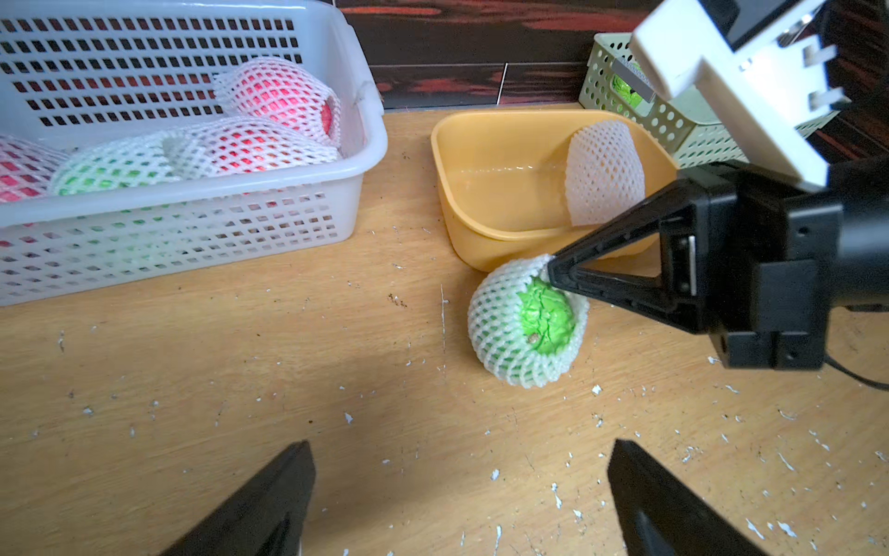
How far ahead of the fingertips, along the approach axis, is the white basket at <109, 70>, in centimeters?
Around 28.4 centimeters to go.

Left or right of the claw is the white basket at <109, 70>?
Going by the photo, left.

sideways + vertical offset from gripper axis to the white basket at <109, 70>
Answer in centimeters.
You'd move 32.6 centimeters left and 12.1 centimeters up.

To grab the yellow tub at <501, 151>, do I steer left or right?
My answer: right.

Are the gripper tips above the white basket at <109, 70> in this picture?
No.

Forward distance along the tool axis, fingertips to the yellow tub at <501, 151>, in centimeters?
Still 31.1 centimeters.

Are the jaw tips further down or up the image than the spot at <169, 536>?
In the image, the jaw tips appear further up.

